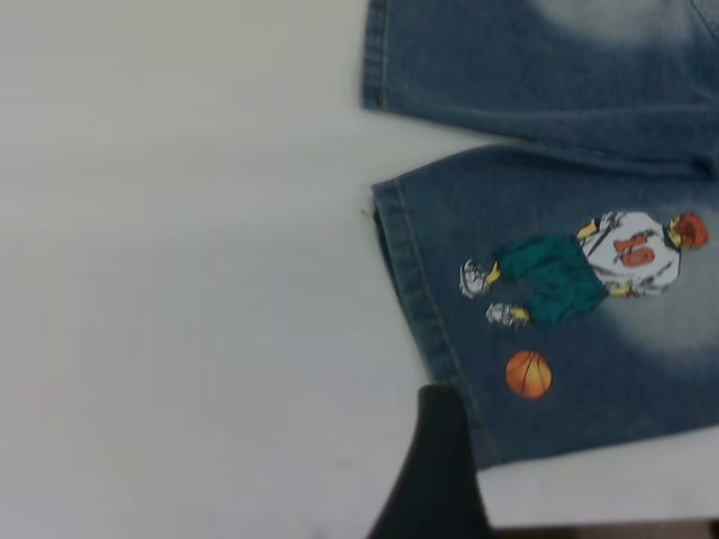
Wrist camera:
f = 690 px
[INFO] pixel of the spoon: can't see any spoon
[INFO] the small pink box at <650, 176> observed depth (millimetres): not in view
